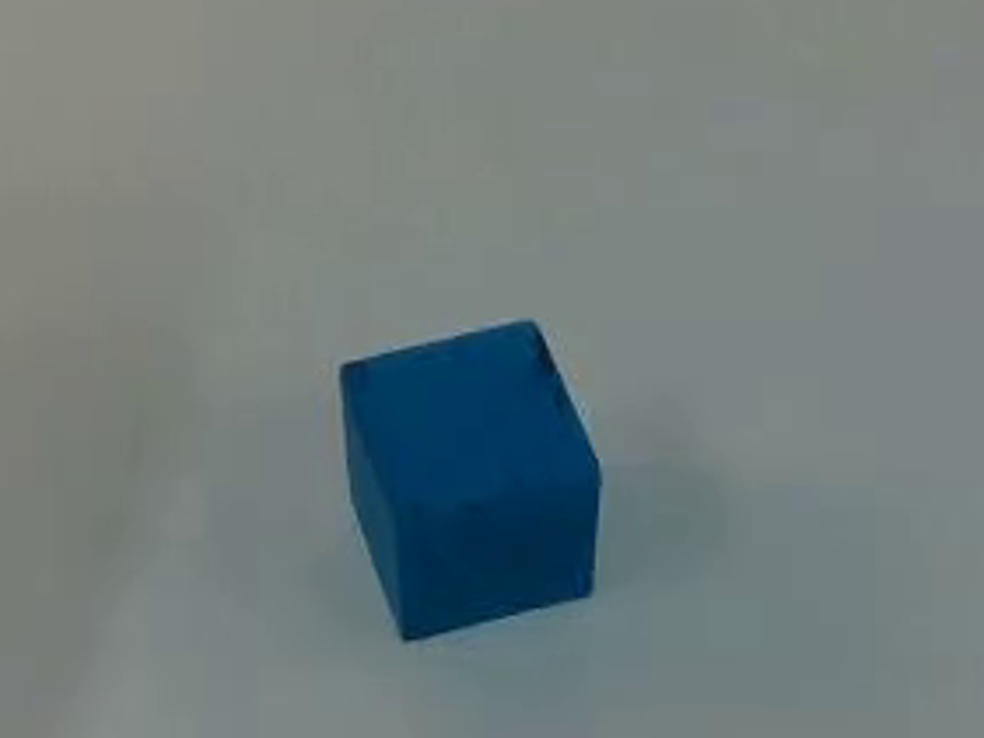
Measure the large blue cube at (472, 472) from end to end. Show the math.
Actual span ≈ 6.7 cm
Opposite edges: (438, 341), (508, 612)
Span in pixels = √((508 − 438)² + (612 − 341)²) = 280 px
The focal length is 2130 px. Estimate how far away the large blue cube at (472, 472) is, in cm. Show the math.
Depth = focal length × actual span ÷ span in pixels = 2130 × 6.7 ÷ 280 = 51.0 cm
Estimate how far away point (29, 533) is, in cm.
53.6
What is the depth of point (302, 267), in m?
0.591
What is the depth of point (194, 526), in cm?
53.7
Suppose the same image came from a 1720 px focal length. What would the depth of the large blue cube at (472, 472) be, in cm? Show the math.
Depth = focal length × actual span ÷ span in pixels = 1720 × 6.7 ÷ 280 = 41.2 cm
